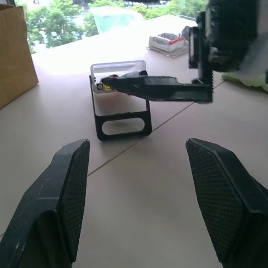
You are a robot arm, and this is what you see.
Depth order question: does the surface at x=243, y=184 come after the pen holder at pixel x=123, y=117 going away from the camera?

No

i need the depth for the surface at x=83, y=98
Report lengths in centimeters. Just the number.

39.7

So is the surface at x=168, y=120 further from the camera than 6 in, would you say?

Yes

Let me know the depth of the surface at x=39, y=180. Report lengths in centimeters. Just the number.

6.6

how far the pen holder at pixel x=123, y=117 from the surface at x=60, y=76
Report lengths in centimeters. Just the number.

23.4

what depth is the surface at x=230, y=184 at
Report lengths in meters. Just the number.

0.067

